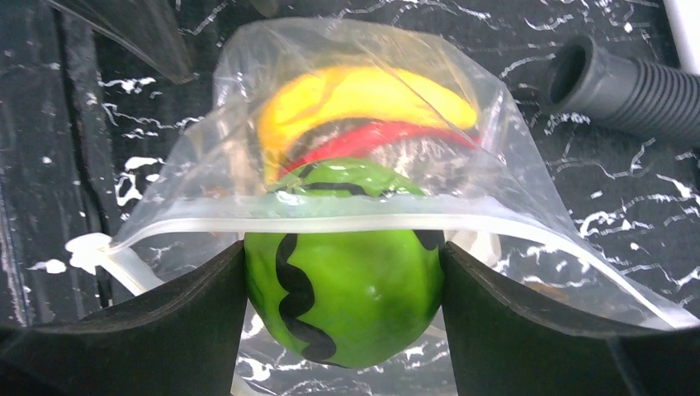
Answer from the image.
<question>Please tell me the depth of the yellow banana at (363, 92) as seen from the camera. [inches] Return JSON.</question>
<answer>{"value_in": 11.0}</answer>
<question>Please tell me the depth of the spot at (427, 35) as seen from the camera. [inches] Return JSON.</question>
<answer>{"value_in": 11.6}</answer>
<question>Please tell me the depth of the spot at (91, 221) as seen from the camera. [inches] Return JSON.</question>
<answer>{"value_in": 11.9}</answer>
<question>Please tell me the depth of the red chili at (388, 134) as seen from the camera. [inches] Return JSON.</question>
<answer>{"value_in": 10.9}</answer>
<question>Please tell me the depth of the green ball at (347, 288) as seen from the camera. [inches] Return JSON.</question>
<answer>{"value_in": 4.3}</answer>
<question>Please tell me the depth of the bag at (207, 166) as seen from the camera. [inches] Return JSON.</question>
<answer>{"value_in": 11.7}</answer>
